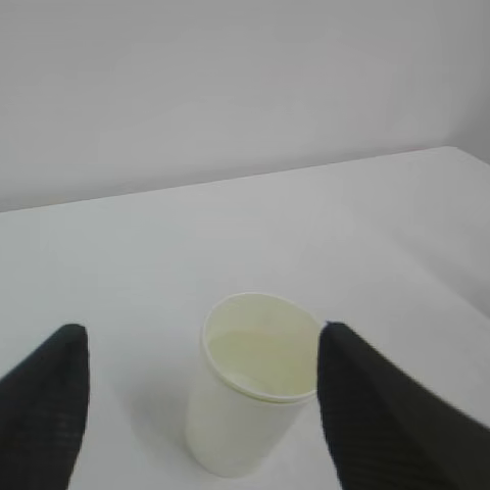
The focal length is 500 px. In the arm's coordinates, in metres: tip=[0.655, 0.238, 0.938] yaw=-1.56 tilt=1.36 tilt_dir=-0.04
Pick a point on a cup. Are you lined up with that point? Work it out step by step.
Cup: at (255, 377)
Where the gripper would land if lowered straight down: below the picture
Offset right in the picture ~ 0.076 m
Offset up in the picture ~ 0.135 m
Picture right, in the arm's axes = (cos(yaw), sin(yaw)) = (cos(-1.56), sin(-1.56)) = (0.011, -1.000)
Picture up, in the arm's axes = (-sin(yaw), cos(yaw)) = (1.000, 0.011)
Move = offset right * picture right + offset up * picture up = 0.076 * (0.011, -1.000) + 0.135 * (1.000, 0.011) = (0.136, -0.075) m
Target = tip + move = (0.655, 0.238) + (0.136, -0.075) = (0.791, 0.163) m
Distance to move = sqrt(0.136**2 + (-0.075)**2) = 0.155 m
Lined up (within 0.02 m)? 0.155 >= 0.02, so no
